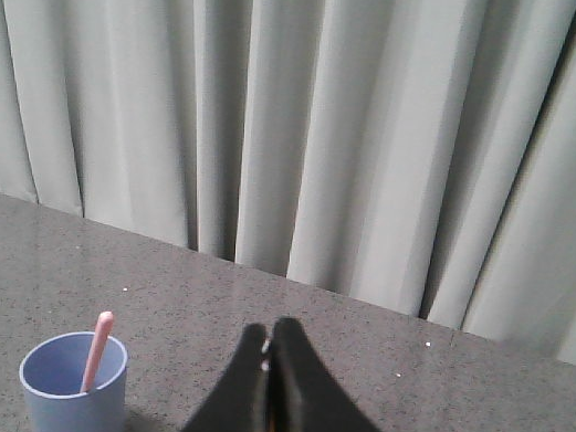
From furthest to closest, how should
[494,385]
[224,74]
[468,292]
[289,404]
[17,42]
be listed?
[17,42] → [224,74] → [468,292] → [494,385] → [289,404]

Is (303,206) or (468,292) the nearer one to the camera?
(468,292)

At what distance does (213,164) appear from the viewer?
0.770 meters

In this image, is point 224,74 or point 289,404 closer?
point 289,404

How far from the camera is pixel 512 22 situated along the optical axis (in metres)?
0.580

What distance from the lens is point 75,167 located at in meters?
0.864

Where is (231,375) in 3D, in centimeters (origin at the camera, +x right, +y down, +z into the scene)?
(-0.9, 2.6, 8.9)

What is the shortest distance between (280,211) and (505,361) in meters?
0.347

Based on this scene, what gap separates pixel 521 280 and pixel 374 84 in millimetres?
289

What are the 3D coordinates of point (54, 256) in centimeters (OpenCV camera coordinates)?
(-33.0, 5.8, 76.3)

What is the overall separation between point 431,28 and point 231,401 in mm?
589

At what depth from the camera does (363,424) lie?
75 millimetres

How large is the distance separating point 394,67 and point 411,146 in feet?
0.310

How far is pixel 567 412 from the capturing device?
0.579 metres

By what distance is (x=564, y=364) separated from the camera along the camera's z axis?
656 mm

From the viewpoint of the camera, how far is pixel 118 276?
0.732 m

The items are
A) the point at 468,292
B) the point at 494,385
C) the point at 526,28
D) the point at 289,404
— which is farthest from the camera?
the point at 468,292

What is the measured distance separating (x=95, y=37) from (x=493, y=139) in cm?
55.6

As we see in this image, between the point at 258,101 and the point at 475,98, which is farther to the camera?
the point at 258,101

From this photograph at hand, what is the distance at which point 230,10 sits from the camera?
27.57 inches

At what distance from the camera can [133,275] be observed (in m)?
0.738

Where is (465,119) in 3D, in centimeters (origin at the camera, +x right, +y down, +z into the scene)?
(20.2, -11.0, 63.1)

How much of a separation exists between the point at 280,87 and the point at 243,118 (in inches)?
3.41
